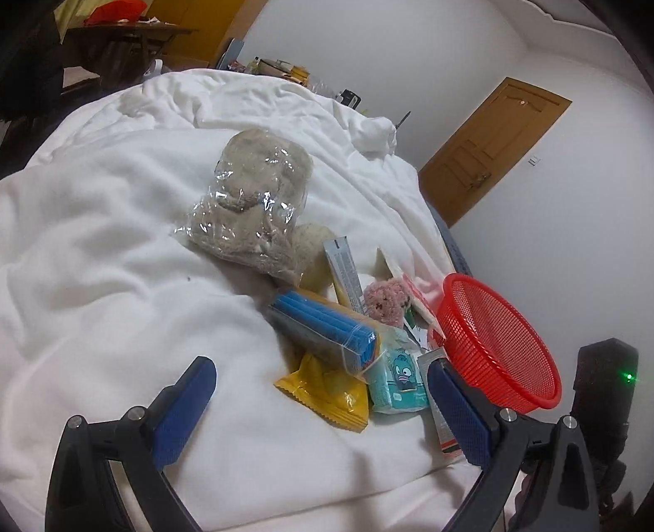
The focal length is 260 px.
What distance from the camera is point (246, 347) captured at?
6.02 inches

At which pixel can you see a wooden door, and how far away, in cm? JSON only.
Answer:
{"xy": [488, 150], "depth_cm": 178.0}

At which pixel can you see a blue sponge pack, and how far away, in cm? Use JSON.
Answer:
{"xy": [326, 330], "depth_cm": 15.0}

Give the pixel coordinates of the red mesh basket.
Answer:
[493, 347]

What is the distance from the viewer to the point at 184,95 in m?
0.43

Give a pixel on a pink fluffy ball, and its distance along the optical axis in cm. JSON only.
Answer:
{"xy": [387, 303], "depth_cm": 23.4}

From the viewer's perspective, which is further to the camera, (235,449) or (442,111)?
(442,111)

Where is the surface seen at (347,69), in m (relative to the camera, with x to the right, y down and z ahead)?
(0.189, -1.757, 1.790)

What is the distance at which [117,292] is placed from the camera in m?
0.12

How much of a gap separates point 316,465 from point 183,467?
7.5 cm

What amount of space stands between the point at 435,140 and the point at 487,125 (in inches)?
24.71

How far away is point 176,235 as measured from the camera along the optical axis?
0.16m

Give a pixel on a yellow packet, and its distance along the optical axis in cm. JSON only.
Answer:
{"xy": [326, 389], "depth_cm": 15.3}

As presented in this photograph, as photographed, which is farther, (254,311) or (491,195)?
(491,195)

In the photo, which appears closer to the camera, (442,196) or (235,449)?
(235,449)

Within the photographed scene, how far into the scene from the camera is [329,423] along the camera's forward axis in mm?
144

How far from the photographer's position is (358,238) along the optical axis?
0.30 metres

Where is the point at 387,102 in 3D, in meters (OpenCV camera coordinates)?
(0.568, -1.551, 2.029)

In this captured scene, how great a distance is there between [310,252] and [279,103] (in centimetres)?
56.1

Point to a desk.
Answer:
(117, 39)

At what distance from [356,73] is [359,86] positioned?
0.14 m

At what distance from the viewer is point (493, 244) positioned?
1527 mm

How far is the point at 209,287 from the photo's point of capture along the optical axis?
16.6 centimetres
